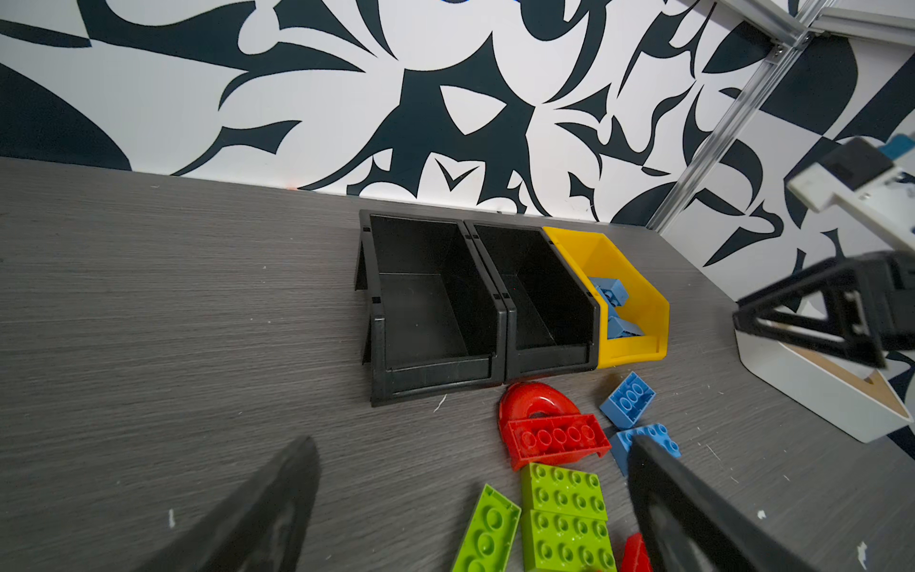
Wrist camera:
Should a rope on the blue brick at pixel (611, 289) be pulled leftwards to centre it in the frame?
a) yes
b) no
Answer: a
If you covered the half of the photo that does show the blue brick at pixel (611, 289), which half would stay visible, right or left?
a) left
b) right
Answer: a
